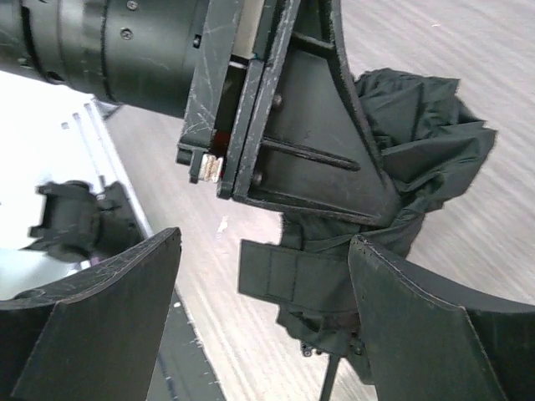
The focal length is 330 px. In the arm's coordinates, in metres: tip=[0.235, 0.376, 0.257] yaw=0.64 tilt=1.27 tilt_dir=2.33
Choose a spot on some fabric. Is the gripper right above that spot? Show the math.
Fabric: at (426, 159)
Spot straight below the gripper: (273, 246)
Offset right in the image ≈ 0.073 m
Offset up in the image ≈ 0.027 m
Image right, in the arm's axes = (cos(yaw), sin(yaw)) = (cos(0.64), sin(0.64)) = (0.802, 0.597)
Image up, in the arm's axes = (-sin(yaw), cos(yaw)) = (-0.597, 0.802)
Move = offset right × image right + offset up × image up = 0.073 × (0.802, 0.597) + 0.027 × (-0.597, 0.802) = (0.042, 0.065) m
Goal = tip + move = (0.235, 0.376) + (0.042, 0.065) = (0.277, 0.441) m
Distance to move = √(0.042² + 0.065²) = 0.077 m
Lined up (within 0.02 m)? 0.077 ≥ 0.02, so no
